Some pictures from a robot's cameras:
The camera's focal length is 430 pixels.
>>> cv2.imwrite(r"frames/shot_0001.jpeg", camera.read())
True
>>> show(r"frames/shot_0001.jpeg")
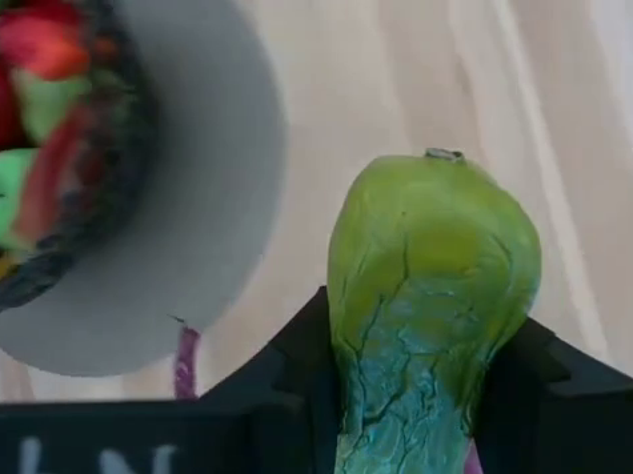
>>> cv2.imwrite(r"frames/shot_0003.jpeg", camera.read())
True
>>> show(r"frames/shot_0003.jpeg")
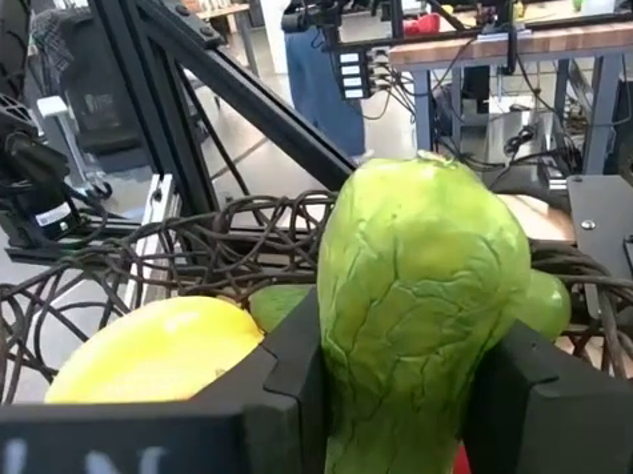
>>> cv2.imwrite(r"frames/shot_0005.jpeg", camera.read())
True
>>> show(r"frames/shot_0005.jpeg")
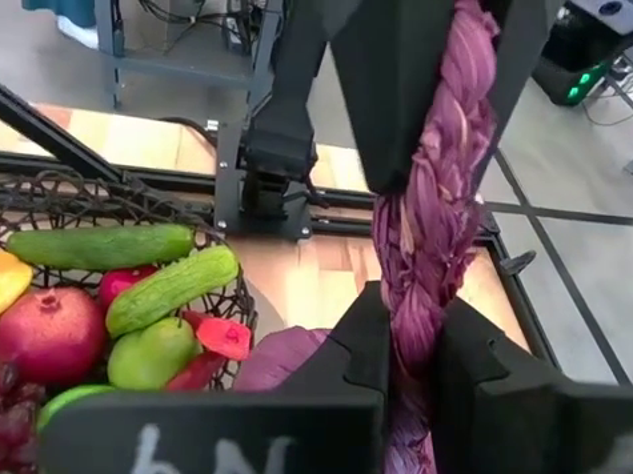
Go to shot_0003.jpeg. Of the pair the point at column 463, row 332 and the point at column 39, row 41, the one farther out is the point at column 39, row 41.
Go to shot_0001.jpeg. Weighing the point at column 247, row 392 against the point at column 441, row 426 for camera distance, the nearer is the point at column 247, row 392.
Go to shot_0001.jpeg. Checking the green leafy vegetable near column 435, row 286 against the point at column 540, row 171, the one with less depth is the green leafy vegetable near column 435, row 286.
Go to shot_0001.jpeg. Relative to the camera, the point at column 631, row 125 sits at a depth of 264 mm.
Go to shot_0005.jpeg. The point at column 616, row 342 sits 1790 mm from the camera.
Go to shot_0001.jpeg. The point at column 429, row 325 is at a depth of 72 mm.
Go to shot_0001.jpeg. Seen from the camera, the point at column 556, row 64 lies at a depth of 280 mm.
